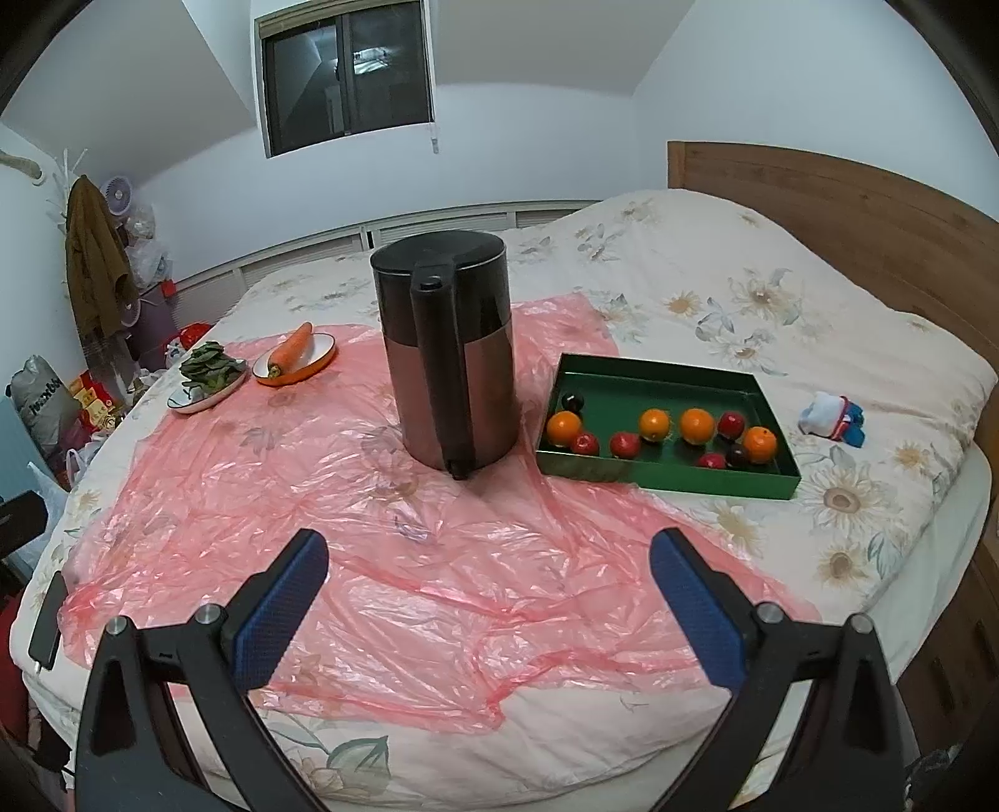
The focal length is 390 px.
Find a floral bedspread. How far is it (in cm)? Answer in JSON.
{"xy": [688, 277], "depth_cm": 73.9}
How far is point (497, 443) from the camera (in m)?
0.422
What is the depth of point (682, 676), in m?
0.190
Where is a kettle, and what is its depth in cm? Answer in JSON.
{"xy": [442, 286], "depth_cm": 25.3}
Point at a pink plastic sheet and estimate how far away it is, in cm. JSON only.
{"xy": [459, 593], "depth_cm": 27.0}
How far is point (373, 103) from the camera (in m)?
1.464
